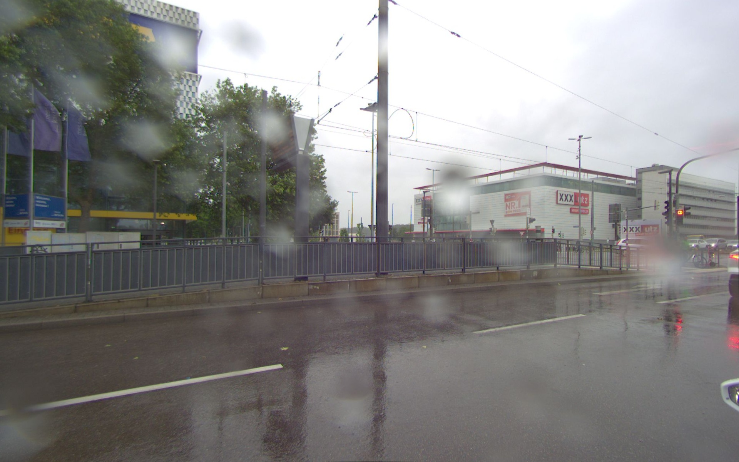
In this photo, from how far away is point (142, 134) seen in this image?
30222 mm

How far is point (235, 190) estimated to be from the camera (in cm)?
3871

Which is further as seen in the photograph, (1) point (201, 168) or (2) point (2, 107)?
(1) point (201, 168)

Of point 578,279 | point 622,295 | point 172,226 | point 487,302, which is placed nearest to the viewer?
point 487,302

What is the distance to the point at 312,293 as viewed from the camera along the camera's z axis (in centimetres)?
813

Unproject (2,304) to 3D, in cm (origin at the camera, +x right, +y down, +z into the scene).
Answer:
(-579, 106, 593)

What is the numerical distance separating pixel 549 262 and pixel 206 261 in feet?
39.5

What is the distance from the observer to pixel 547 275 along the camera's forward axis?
12.3 meters

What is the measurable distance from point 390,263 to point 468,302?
2.83m

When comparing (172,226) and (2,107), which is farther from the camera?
(172,226)

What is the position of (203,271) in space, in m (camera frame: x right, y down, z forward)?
(-3.23, 0.69, 7.26)

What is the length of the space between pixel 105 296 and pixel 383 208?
6.08m

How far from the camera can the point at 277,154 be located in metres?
9.26

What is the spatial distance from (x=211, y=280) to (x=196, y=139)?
3452cm

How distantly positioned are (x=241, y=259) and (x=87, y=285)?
8.24 ft

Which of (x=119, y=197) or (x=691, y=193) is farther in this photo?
(x=119, y=197)

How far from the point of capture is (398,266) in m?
9.54

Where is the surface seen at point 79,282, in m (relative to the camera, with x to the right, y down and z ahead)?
(-4.85, 0.77, 6.26)

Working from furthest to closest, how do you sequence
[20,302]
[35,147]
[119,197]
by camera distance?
[119,197] > [35,147] > [20,302]

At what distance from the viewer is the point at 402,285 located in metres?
9.39

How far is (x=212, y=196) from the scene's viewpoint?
34.9m

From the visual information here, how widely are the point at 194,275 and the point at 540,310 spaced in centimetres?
1080

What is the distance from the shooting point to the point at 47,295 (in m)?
6.05
